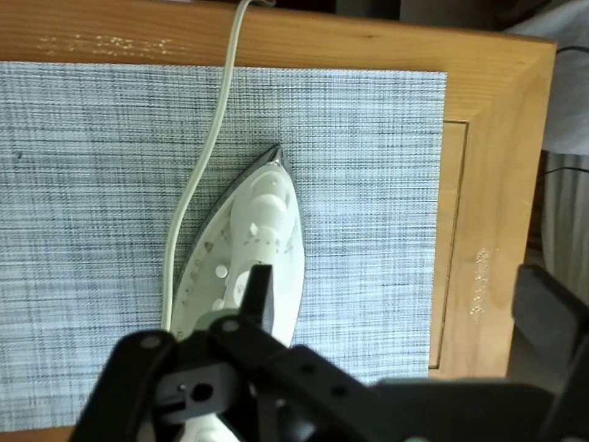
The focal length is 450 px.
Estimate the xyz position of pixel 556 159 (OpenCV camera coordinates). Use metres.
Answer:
(0.444, -0.105, 0.748)

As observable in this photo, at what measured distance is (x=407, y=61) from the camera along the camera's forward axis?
0.416 meters

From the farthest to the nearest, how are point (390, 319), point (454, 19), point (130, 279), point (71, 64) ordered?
point (454, 19) > point (390, 319) > point (130, 279) > point (71, 64)

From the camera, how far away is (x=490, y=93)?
1.414 feet

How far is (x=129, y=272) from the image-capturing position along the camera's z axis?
0.430 meters

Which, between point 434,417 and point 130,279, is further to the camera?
point 130,279

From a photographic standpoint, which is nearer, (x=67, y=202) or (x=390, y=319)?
(x=67, y=202)

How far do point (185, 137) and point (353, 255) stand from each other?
196 millimetres

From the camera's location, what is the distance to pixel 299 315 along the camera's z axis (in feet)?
1.493

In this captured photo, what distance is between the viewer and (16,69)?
1.268 ft

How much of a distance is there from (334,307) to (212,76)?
0.250 meters

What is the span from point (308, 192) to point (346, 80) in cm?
10.9

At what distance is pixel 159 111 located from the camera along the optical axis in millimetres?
404

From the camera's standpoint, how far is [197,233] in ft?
1.367

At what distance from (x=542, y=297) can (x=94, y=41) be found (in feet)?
1.290

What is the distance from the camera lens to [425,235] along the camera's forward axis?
0.452 meters

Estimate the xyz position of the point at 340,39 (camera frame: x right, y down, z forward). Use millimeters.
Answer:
(41, -164, 407)
